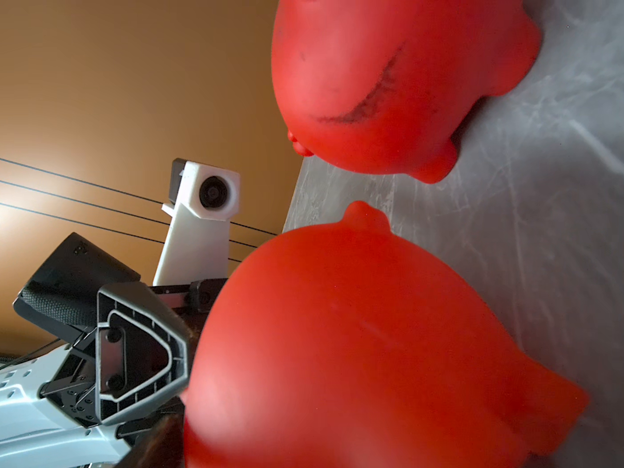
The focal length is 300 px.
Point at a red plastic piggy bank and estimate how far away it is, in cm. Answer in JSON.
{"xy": [382, 69], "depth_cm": 11.2}
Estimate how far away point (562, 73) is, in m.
0.11
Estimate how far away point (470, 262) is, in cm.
13.3
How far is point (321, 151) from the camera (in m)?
0.15
